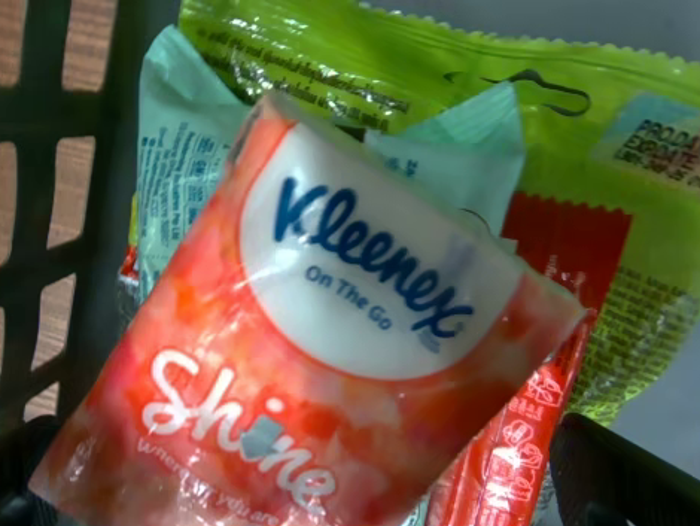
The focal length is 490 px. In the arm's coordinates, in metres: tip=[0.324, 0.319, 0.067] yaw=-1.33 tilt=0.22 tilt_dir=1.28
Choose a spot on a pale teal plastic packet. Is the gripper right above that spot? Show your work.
Pale teal plastic packet: at (457, 151)
Spot straight below the gripper: (307, 440)
Error right in the image ≈ 0.025 m
Error up in the image ≈ 0.054 m
Image right, in the arm's axes = (cos(yaw), sin(yaw)) = (cos(-1.33), sin(-1.33)) = (0.238, -0.971)
Image up, in the arm's axes = (-sin(yaw), cos(yaw)) = (0.971, 0.238)
Move = error right × image right + error up × image up = 0.025 × (0.238, -0.971) + 0.054 × (0.971, 0.238) = (0.058, -0.011) m
Target = tip + move = (0.324, 0.319) + (0.058, -0.011) = (0.382, 0.308) m
Length of the move = √(0.058² + (-0.011)²) = 0.059 m
Lined up (within 0.02 m)? 0.059 ≥ 0.02, so no
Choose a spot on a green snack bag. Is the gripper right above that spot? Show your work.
Green snack bag: at (657, 133)
Spot straight below the gripper: (307, 440)
Error right in the image ≈ 0.065 m
Error up in the image ≈ 0.057 m
Image right, in the arm's axes = (cos(yaw), sin(yaw)) = (cos(-1.33), sin(-1.33)) = (0.238, -0.971)
Image up, in the arm's axes = (-sin(yaw), cos(yaw)) = (0.971, 0.238)
Move = error right × image right + error up × image up = 0.065 × (0.238, -0.971) + 0.057 × (0.971, 0.238) = (0.071, -0.050) m
Target = tip + move = (0.324, 0.319) + (0.071, -0.050) = (0.395, 0.269) m
Length of the move = √(0.071² + (-0.050)²) = 0.087 m
Lined up (within 0.02 m)? 0.087 ≥ 0.02, so no
